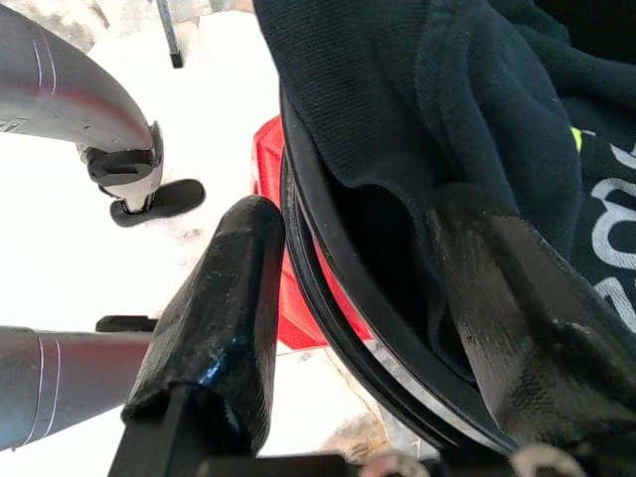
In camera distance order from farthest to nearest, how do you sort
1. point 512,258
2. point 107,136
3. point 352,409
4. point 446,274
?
point 352,409
point 107,136
point 446,274
point 512,258

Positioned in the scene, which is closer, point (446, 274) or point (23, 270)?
point (446, 274)

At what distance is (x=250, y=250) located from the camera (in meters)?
0.070

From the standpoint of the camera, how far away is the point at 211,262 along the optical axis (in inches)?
2.64

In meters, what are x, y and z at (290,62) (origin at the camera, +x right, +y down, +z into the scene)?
(-0.008, -0.046, 0.105)

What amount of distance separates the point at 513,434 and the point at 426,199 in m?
0.056

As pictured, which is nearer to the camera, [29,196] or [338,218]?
[338,218]

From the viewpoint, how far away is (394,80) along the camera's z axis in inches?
4.03

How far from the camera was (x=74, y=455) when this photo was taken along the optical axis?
69.0 cm

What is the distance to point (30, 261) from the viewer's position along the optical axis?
29.60 inches

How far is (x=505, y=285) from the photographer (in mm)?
64

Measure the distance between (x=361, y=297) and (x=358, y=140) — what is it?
0.054 m

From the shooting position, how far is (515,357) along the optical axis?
2.46 inches

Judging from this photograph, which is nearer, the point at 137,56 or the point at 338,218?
the point at 338,218

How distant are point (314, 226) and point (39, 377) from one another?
0.305 m

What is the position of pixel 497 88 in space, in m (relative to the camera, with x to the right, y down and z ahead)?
(0.048, -0.040, 0.107)

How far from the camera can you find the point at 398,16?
0.098 m

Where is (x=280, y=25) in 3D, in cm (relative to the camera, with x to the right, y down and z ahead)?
(-1.0, -5.4, 10.2)

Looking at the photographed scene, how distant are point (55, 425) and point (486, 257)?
39.3 centimetres

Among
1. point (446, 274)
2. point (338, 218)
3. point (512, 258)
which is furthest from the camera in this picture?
point (338, 218)

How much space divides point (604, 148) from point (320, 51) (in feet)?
0.378

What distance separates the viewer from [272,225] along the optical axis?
0.086 meters

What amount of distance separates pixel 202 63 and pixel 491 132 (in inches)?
34.22
